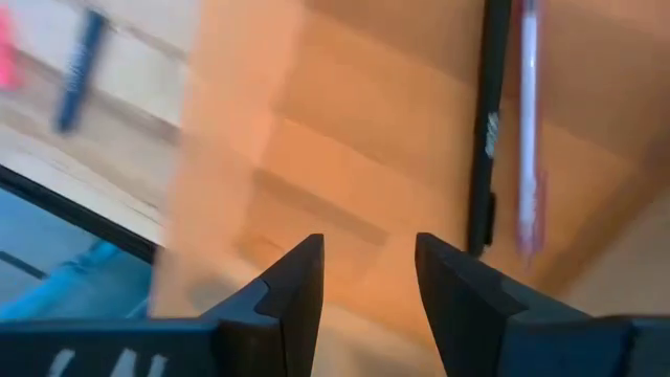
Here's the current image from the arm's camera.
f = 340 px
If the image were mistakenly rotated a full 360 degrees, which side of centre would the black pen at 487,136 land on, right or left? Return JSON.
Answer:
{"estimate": "right"}
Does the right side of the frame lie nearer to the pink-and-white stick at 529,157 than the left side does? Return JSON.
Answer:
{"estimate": "yes"}
